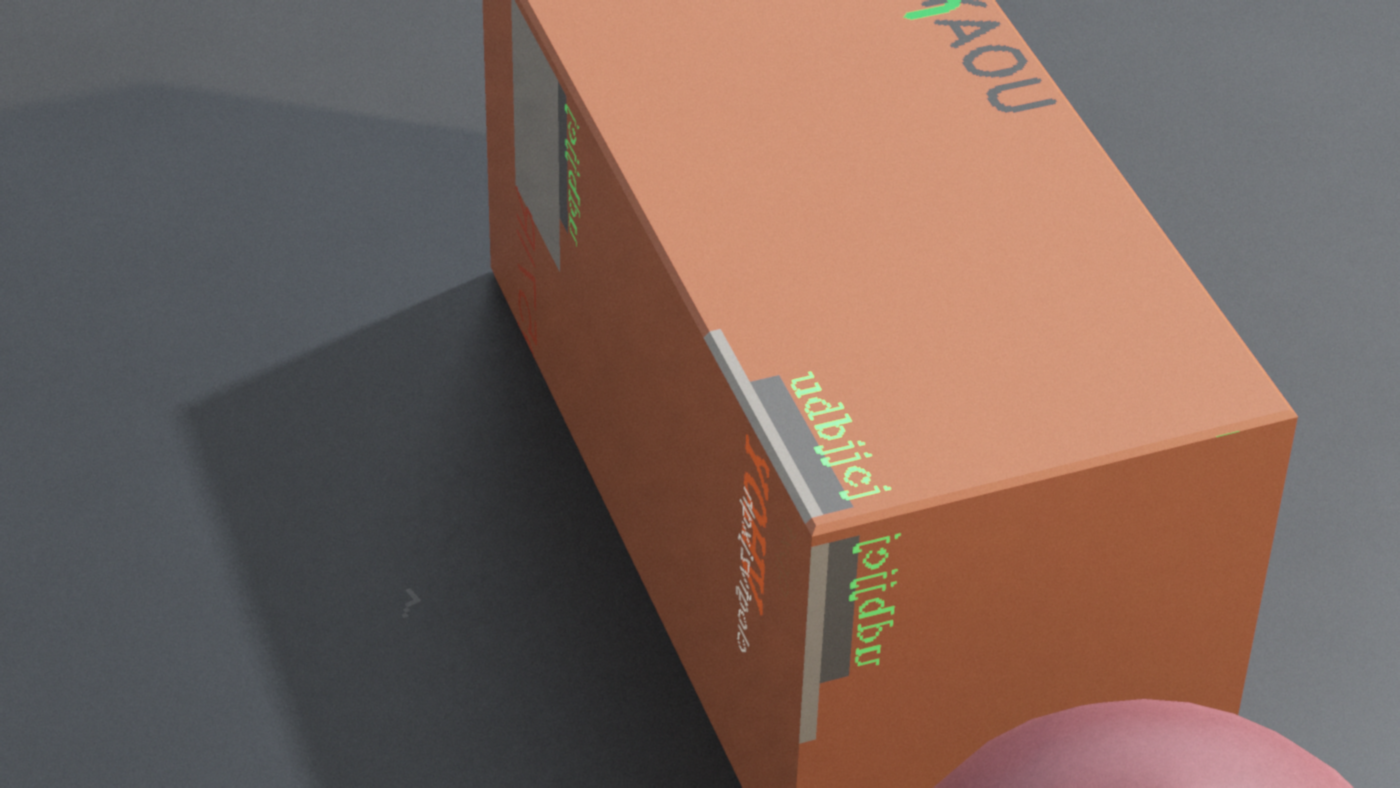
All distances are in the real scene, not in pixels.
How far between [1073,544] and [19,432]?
17.1 centimetres

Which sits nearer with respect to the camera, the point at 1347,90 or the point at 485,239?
the point at 485,239

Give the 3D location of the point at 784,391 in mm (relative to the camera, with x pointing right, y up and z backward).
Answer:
(10, 0, -391)

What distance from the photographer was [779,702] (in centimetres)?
40.2

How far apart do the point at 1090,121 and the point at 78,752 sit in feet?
0.678

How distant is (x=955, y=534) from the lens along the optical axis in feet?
1.254

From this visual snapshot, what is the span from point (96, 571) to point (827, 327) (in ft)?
0.400

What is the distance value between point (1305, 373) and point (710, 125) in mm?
117

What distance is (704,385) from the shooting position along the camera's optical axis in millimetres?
403

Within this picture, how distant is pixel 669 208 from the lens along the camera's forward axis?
1.365 feet

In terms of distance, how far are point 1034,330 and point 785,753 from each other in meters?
0.062

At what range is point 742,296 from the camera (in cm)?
40.3

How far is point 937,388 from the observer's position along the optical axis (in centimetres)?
39.1

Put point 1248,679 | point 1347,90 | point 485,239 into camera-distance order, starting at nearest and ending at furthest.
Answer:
point 1248,679
point 485,239
point 1347,90

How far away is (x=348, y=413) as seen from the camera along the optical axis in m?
0.483

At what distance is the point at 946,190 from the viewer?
42.0cm

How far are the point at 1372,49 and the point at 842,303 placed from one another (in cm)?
18.9

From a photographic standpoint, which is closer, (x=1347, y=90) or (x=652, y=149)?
(x=652, y=149)

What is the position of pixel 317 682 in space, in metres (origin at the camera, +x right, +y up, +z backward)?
(-0.053, -0.040, -0.442)

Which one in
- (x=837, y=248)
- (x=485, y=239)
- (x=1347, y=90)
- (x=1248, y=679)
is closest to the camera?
(x=837, y=248)

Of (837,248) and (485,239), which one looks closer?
(837,248)

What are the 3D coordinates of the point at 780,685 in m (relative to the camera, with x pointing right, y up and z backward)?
(0.010, -0.036, -0.400)

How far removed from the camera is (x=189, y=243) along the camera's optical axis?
511 mm
